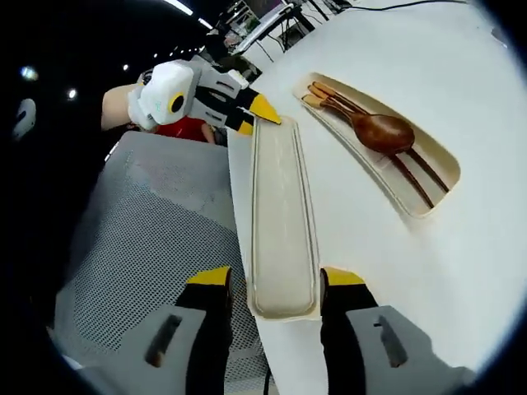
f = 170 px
Before I do anything, I need to know how wide the tray at (284, 277) is.
~0.053 m
Compute the depth of the tray at (284, 277) in camera coordinates.
~0.117 m
